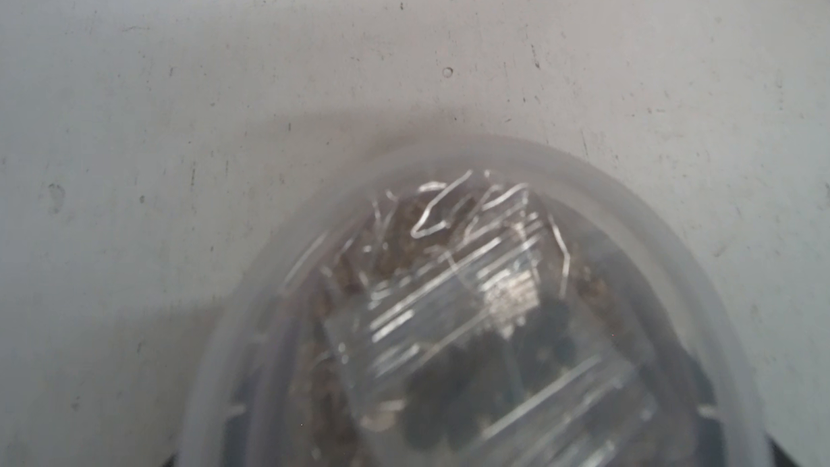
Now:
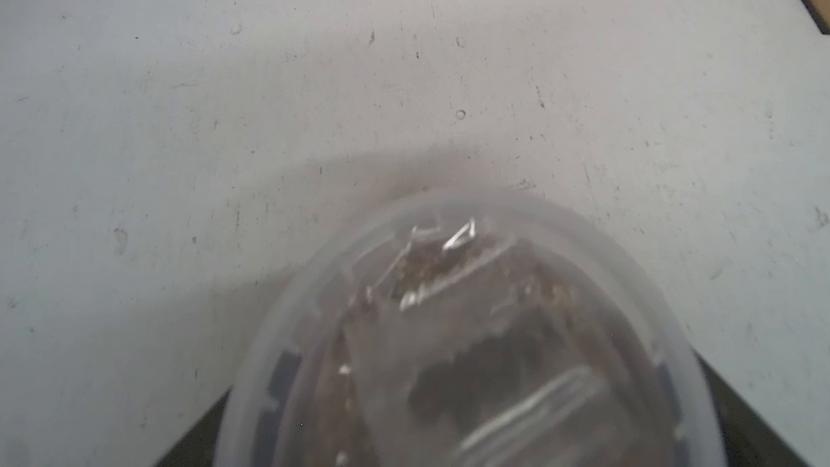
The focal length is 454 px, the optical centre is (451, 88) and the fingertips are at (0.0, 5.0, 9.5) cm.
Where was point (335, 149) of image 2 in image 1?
[306, 104]
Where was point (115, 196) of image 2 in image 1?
[51, 148]
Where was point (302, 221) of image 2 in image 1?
[267, 181]
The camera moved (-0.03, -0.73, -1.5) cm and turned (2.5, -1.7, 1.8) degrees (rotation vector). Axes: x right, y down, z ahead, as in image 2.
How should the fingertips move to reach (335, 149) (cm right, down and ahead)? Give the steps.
In image 1: (306, 104)
Lens distortion: small, but non-square pixels can throw off triangulation
Depth ≈ 15.4 cm
Right of the camera = (x − centre x) × depth / focal length = (335 − 451) × 15.4 / 454 = -3.9 cm
Down from the camera = (y − centre y) × depth / focal length = (149 − 88) × 15.4 / 454 = 2.1 cm
From the fingertips = (right, down, depth) − fingertips = (-3.9, 2.1, 15.4) − (0.0, 5.0, 9.5) = (-3.9, -2.9, 5.9) cm
Between the fingers? no
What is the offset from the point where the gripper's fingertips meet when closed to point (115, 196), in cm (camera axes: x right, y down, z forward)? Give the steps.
In image 1: (51, 148)
Lens distortion: small
With the camera's turn undone = (51, 148) rotated by (-2.5, 1.7, -1.8) degrees = (74, 179)
Disparity in x = 74 − 115 = -41 px
Pixels from centre = 74 − 451 = -377 px
Depth = (focal length × move right − pixels from centre × move ahead) / disparity = (454 × (-0.03) − (-377) × (-1.5)) / (-41) = (-13.62 − 565.5) / (-41) = -579.12 / (-41) = 14.1 cm
Right of the camera ≈ -10.6 cm
Down from the camera ≈ 3.1 cm
From the fingertips = (right, down, depth) − fingertips = (-10.6, 3.1, 14.1) − (0.0, 5.0, 9.5) = (-10.6, -1.9, 4.6) cm
Between the fingers? no
